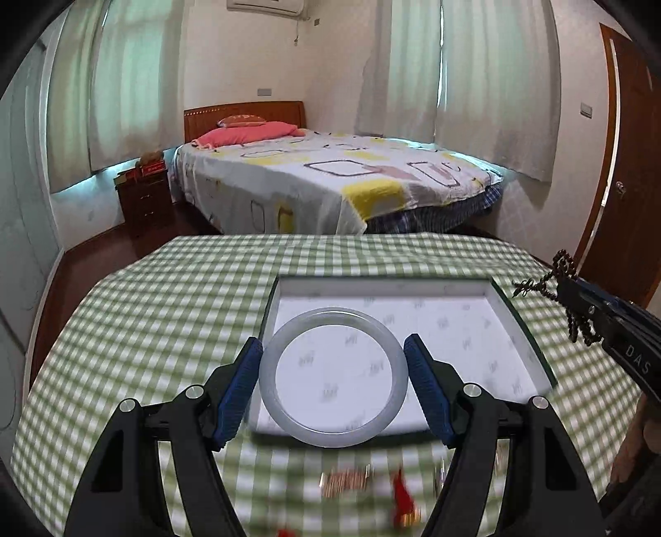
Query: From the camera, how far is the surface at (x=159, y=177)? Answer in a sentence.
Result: The camera sees the surface at (x=159, y=177) at a depth of 60.0 in.
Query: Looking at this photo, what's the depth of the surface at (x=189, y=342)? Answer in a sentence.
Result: The picture puts the surface at (x=189, y=342) at a depth of 10.8 in.
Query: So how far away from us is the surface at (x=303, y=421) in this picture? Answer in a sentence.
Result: The depth of the surface at (x=303, y=421) is 8.2 in.
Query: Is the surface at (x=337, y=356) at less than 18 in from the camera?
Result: Yes.
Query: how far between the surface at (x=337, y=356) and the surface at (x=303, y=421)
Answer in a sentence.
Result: As the crow flies, the surface at (x=337, y=356) to the surface at (x=303, y=421) is 3.4 in.
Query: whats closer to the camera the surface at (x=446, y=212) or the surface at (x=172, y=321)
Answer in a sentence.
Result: Between the surface at (x=446, y=212) and the surface at (x=172, y=321), the one closer to the camera is the surface at (x=172, y=321).
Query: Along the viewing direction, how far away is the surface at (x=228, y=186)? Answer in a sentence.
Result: In camera coordinates, the surface at (x=228, y=186) has a depth of 39.0 in.
